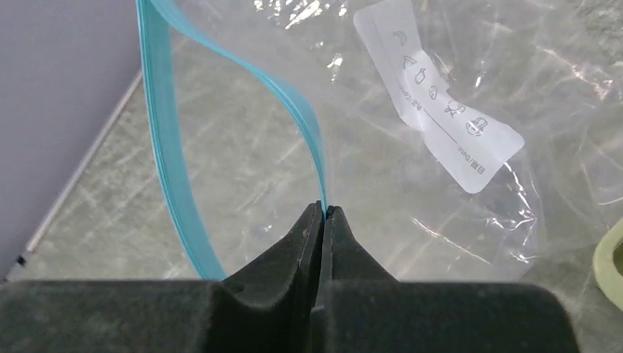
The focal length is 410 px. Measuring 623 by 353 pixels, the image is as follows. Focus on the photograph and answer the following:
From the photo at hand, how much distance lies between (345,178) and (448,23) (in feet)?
0.509

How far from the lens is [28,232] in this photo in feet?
1.653

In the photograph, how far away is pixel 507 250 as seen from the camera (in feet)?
0.835

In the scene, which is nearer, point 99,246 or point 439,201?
point 439,201

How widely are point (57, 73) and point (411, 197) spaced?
0.417 m

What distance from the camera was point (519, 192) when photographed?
0.859ft

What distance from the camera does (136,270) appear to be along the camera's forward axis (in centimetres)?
38.8

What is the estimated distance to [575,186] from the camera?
0.248 m

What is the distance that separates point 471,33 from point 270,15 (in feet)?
0.679

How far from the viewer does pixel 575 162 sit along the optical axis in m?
0.252

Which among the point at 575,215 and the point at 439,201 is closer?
the point at 575,215

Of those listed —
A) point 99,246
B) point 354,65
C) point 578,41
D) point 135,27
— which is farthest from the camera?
point 135,27

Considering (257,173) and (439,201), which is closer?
(439,201)

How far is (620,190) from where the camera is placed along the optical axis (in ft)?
0.773

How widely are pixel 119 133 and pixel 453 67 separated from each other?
0.362 metres

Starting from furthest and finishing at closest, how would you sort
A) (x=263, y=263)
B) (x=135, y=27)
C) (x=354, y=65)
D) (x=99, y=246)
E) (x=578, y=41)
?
(x=135, y=27) > (x=99, y=246) > (x=354, y=65) > (x=578, y=41) > (x=263, y=263)

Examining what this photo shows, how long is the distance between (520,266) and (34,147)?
0.510 meters

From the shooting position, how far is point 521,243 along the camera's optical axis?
25.2 centimetres

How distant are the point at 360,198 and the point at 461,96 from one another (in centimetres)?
11.0

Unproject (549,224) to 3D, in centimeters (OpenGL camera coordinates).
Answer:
(15.3, -3.0, -24.8)

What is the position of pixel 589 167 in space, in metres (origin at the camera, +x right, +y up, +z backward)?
(0.180, 0.006, -0.247)

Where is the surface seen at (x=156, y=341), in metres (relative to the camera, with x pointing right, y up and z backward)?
(-0.012, -0.012, -0.032)

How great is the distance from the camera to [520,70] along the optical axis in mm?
287
